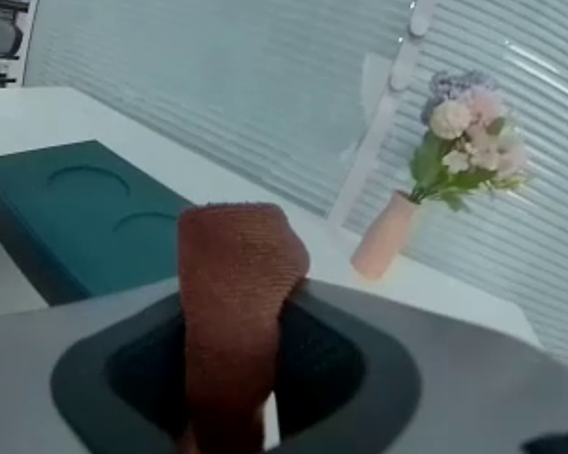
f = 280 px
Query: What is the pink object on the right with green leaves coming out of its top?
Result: A vase of flowers
Query: Compute the norm of the vector from the cloth located at (239,239) to point (255,164).
Result: approx. 0.509 metres
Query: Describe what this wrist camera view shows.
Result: A gripper in the foreground is holding a folded reddish-brown cloth. Behind it are a dark green flat object with round outlines on its top and a pink vase of flowers, both on a white surface. Pale horizontal slats or blinds fill the background.
Query: What's the depth of the cloth located at (239,239) in this frame?
Result: approx. 0.086 metres
Query: From the camera, how far is point (411,293)?
Result: approx. 0.471 metres
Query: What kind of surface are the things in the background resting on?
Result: They are resting on a plain white surface, like a tabletop or counter.
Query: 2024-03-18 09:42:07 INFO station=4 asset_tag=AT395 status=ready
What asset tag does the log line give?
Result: AT395
